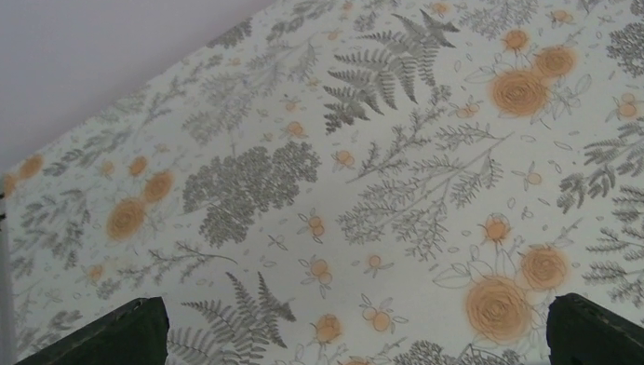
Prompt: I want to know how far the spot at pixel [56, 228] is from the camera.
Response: 40.5 centimetres

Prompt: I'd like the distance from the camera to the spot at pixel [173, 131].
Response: 41.3 centimetres

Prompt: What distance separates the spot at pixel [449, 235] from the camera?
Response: 28.7 centimetres

